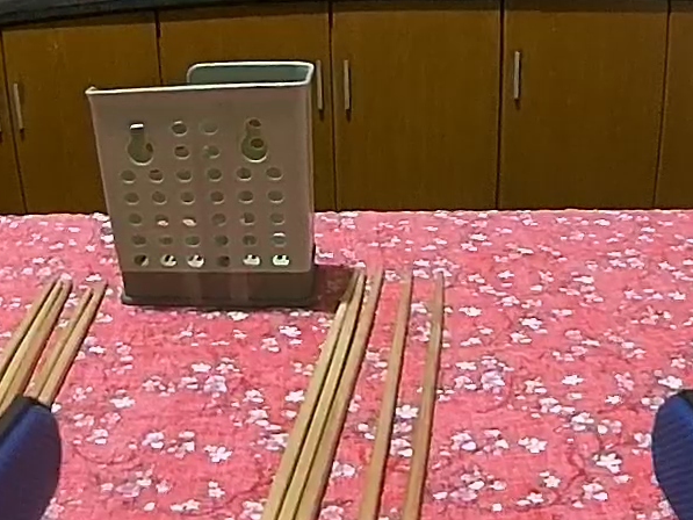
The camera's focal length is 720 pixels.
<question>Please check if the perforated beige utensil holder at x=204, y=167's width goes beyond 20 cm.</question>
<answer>Nope</answer>
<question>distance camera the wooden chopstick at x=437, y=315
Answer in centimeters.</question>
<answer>43.3</answer>
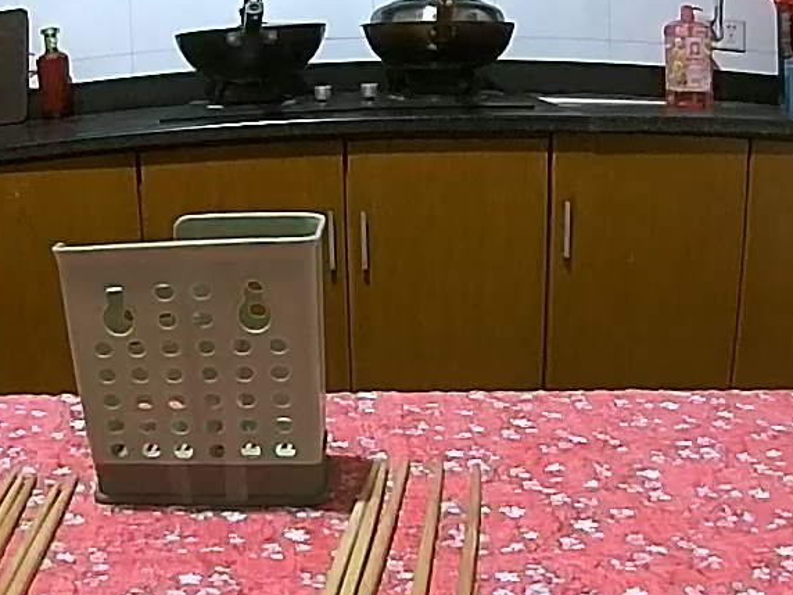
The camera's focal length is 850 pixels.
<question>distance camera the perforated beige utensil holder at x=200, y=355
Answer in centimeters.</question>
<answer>41.9</answer>
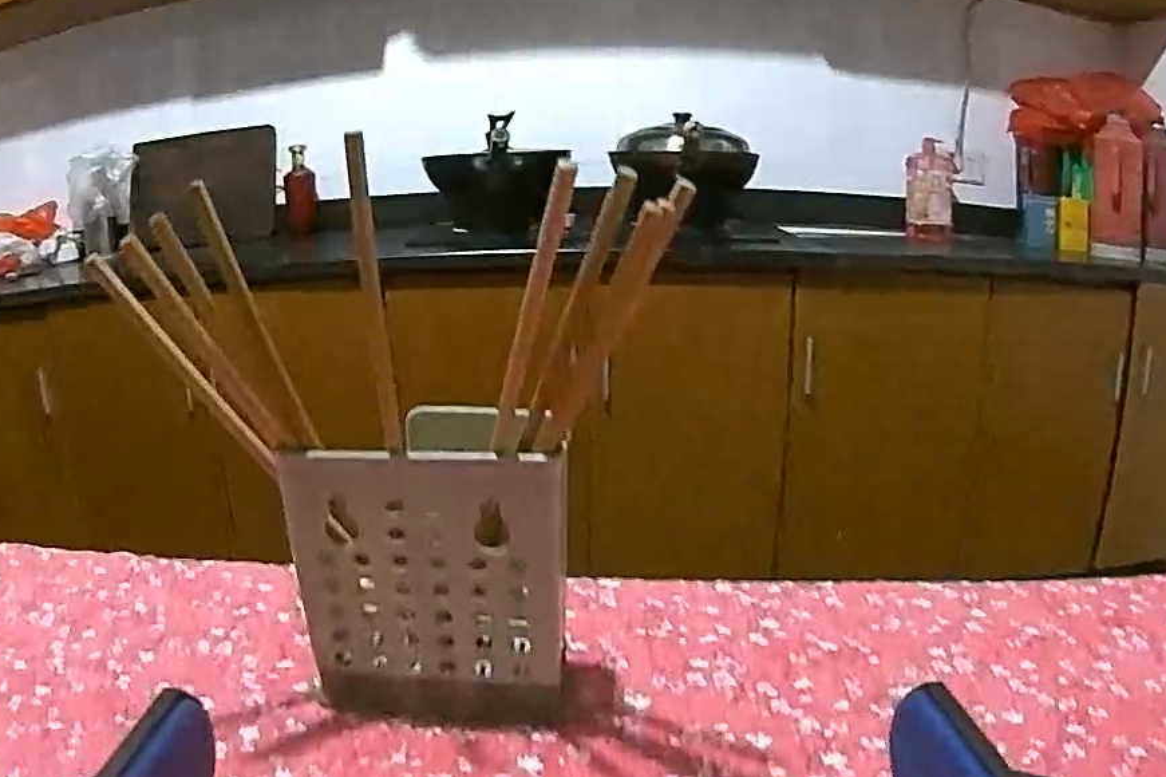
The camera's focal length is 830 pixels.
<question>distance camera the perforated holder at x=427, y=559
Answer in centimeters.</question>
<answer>37.0</answer>
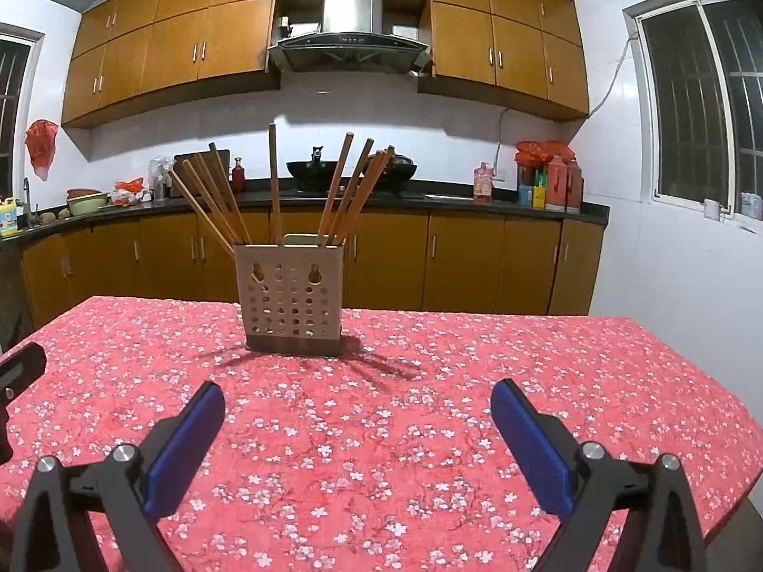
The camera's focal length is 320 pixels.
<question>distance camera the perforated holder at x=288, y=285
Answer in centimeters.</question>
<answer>37.9</answer>
